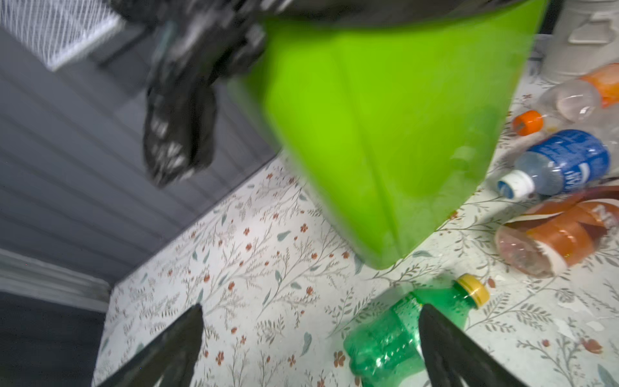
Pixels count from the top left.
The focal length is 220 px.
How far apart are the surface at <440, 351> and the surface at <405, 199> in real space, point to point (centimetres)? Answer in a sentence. In the real scene, the surface at <440, 351> and the surface at <405, 199> are separated by 15.1cm, point to point.
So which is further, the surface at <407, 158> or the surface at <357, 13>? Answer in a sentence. From the camera's viewpoint, the farther of the surface at <407, 158> and the surface at <357, 13> is the surface at <407, 158>.
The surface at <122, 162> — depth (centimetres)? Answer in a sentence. The distance from the camera to the surface at <122, 162> is 46.8cm.
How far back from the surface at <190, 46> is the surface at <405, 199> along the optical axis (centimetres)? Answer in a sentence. With the surface at <190, 46> set to zero depth, the surface at <405, 199> sits at 14.4cm.
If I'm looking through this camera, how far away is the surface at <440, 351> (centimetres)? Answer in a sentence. Along the camera's viewing axis, the surface at <440, 351> is 7.9cm out.
